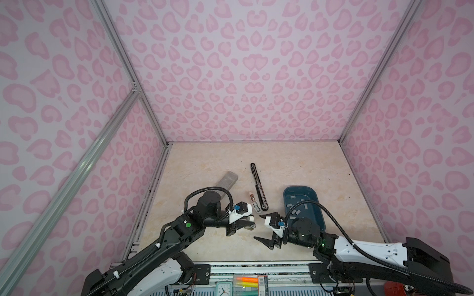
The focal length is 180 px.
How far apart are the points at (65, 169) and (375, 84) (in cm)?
134.9
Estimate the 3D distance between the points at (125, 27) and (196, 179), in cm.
75.7
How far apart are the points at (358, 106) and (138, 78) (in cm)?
119.3
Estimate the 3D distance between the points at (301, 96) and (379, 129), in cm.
43.1
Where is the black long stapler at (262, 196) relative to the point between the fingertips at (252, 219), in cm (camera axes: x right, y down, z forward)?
6.0, -3.4, 25.8
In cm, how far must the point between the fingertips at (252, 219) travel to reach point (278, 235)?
10.5
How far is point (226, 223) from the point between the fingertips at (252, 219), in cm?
11.4
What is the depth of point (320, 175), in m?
1.067
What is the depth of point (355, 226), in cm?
88.0
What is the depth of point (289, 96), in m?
1.023
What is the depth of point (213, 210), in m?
0.580
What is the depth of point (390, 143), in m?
0.877
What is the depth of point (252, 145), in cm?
121.7
